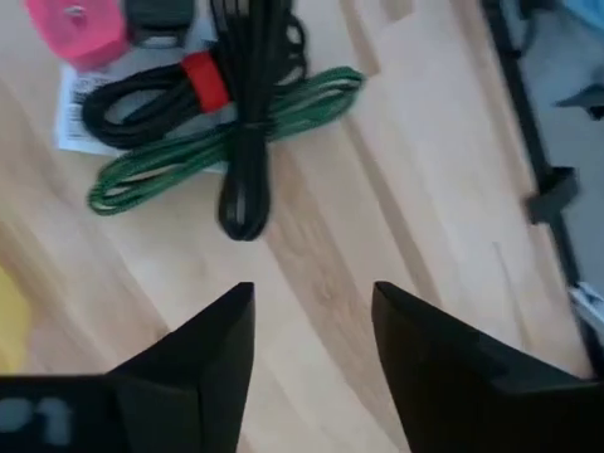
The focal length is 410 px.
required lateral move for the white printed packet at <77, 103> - left
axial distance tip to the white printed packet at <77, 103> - 0.121 metres
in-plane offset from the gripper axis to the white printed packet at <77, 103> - 0.115 metres left and 0.045 metres up
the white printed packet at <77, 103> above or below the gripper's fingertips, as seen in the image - above
